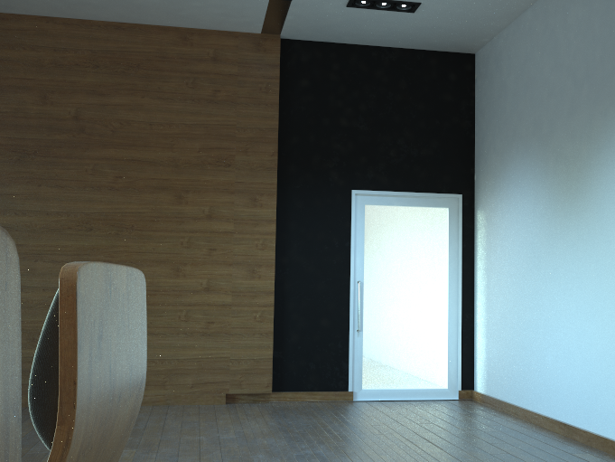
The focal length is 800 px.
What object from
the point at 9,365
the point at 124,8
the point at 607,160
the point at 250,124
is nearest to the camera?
the point at 9,365

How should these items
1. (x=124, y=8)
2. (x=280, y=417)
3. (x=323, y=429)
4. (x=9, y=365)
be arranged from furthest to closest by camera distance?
(x=124, y=8) → (x=280, y=417) → (x=323, y=429) → (x=9, y=365)

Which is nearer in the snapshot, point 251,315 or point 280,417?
point 280,417

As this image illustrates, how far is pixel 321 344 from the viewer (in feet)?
26.7

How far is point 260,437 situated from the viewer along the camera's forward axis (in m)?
6.10

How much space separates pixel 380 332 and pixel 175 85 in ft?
10.6

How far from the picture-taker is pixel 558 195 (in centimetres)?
646

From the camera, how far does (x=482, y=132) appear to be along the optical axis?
27.2 ft

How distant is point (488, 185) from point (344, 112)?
5.49 ft

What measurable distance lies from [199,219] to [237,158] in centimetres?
72

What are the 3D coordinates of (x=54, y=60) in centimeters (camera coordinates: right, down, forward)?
(-243, -165, 790)

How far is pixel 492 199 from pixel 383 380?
85.2 inches

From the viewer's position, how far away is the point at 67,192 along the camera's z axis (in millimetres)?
7821

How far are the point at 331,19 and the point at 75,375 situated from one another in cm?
718

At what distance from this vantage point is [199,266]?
7.94 m

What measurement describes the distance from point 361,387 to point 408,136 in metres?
2.66

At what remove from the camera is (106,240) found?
784 cm

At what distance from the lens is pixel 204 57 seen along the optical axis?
26.6ft

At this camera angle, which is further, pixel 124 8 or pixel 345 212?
pixel 345 212

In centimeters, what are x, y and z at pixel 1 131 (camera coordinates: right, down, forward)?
(-288, -94, 778)

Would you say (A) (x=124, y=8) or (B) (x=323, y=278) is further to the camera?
(B) (x=323, y=278)

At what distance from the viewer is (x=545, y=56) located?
6799 millimetres

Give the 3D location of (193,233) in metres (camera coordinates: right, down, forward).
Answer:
(-1.11, 0.03, 7.95)
